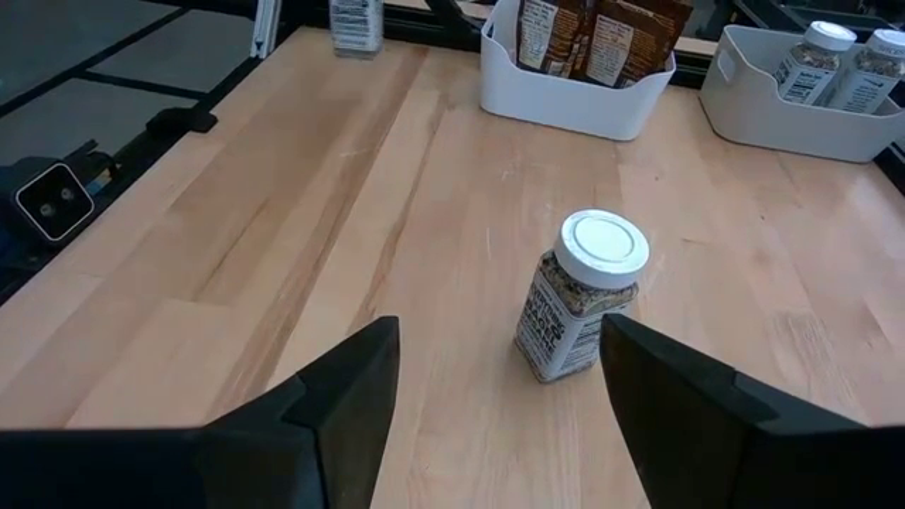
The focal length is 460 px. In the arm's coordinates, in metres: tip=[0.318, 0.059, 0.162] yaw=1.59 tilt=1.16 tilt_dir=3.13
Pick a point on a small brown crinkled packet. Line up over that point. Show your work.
Small brown crinkled packet: at (637, 27)
Spot straight below the gripper: below the picture
Error right in the picture ≈ 0.168 m
Error up in the picture ≈ 0.397 m
Picture right, in the arm's axes = (cos(yaw), sin(yaw)) = (cos(1.59), sin(1.59)) = (-0.019, 1.000)
Picture up, in the arm's axes = (-sin(yaw), cos(yaw)) = (-1.000, -0.019)
Move = error right × picture right + error up × picture up = 0.168 × (-0.019, 1.000) + 0.397 × (-1.000, -0.019) = (-0.400, 0.160) m
New position = tip + move = (0.318, 0.059) + (-0.400, 0.160) = (-0.082, 0.219) m
Distance to move = √((-0.400)² + 0.160²) = 0.431 m
Lined up before moving (within 0.02 m)? 0.431 ≥ 0.02, so no
